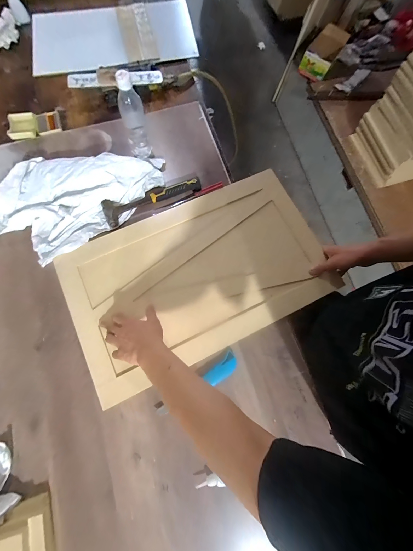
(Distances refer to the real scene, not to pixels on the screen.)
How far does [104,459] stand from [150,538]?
0.546ft

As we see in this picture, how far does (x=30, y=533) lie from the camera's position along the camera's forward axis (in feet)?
1.18

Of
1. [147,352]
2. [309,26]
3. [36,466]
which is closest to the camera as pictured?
[147,352]

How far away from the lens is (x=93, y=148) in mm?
607

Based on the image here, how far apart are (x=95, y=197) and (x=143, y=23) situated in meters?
0.78

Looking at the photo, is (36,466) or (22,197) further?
(22,197)

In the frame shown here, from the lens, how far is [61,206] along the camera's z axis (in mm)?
510

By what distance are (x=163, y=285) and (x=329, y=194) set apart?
66.25 inches

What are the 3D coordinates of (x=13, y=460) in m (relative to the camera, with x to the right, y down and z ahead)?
(-0.397, 0.381, 0.402)

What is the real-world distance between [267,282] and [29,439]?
2.303 feet

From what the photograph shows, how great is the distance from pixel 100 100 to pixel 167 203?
0.43 m

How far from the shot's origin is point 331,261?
49.1 centimetres

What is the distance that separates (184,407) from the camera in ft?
0.87

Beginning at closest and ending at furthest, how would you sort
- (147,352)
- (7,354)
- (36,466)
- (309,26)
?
1. (147,352)
2. (36,466)
3. (7,354)
4. (309,26)

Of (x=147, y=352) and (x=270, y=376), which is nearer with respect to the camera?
(x=147, y=352)

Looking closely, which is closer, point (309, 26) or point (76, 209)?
point (76, 209)

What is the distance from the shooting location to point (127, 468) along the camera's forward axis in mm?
423

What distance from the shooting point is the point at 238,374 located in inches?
19.19

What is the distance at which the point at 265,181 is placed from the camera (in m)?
0.57

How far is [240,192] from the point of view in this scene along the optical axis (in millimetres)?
563

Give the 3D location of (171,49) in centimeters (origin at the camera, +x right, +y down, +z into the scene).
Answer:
(-14.3, -91.8, 81.0)

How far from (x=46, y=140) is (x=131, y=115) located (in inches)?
12.63

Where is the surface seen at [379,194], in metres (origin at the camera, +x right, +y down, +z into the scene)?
(1.019, -0.480, 1.223)
